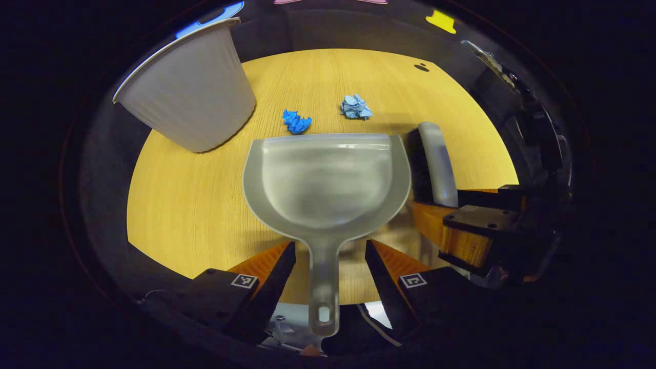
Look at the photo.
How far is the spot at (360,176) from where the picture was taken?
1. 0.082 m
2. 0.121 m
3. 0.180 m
3
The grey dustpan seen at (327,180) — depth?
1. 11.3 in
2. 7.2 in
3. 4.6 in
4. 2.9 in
2
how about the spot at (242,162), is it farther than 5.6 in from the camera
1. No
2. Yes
2
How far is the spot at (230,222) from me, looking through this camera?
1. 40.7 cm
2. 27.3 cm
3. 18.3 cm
3
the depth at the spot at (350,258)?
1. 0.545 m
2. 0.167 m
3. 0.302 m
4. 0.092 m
2
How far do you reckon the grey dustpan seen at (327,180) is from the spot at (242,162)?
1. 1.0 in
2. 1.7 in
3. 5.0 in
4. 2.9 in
3
